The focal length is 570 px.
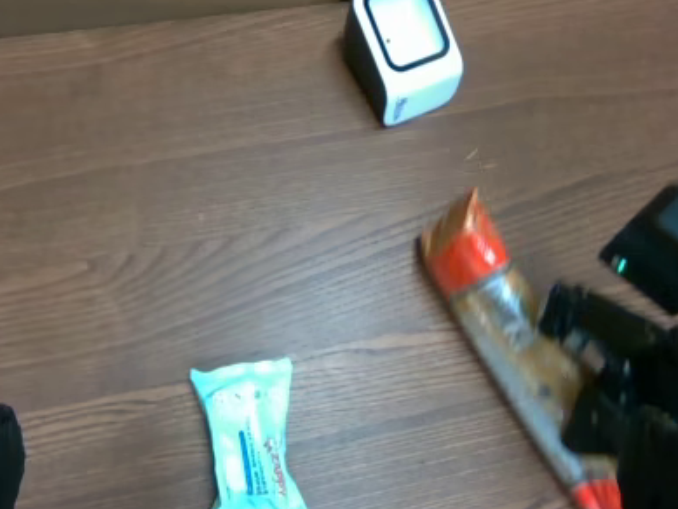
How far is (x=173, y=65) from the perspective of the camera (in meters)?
0.58

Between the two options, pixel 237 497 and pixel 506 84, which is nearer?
pixel 237 497

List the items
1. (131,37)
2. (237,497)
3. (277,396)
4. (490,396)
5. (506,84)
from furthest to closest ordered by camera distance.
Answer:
(506,84)
(131,37)
(490,396)
(277,396)
(237,497)

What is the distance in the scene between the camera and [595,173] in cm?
61.8

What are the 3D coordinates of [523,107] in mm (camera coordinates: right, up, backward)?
(204, 163, -630)

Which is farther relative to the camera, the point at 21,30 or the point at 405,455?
the point at 21,30

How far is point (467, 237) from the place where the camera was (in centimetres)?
49.2

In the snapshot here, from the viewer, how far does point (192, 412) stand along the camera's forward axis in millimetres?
480

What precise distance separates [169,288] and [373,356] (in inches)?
7.67

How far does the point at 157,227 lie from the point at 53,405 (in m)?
0.18

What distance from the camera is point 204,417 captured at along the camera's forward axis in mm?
480

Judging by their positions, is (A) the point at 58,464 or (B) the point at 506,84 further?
(B) the point at 506,84

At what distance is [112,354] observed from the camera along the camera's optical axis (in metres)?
0.48

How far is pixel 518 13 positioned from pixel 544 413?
461mm

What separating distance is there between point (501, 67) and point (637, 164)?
0.601 feet

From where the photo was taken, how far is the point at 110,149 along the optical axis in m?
0.54

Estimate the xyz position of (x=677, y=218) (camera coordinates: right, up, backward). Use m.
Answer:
(0.198, 0.021, -0.339)

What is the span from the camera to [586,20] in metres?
0.69

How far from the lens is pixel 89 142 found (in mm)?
539

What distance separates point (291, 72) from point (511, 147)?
0.815 ft

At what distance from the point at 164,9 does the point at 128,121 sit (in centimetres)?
13.7

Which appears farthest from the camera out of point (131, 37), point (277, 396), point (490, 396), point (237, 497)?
point (131, 37)

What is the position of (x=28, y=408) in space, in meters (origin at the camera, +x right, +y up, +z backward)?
(-0.258, -0.128, -0.460)
